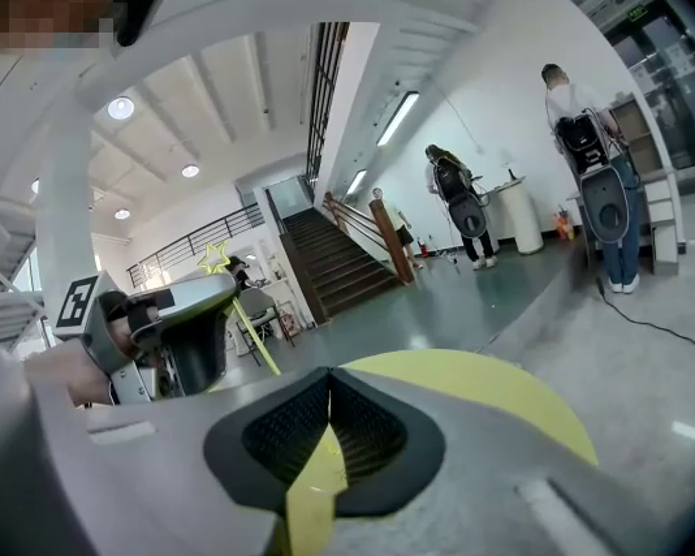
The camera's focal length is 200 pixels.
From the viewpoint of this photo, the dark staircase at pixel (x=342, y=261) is 11.0ft away.
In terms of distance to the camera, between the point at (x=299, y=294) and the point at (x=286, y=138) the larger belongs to the point at (x=286, y=138).
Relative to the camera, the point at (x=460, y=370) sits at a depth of 1.0ft.
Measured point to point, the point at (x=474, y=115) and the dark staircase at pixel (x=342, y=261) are 9.2ft apart.
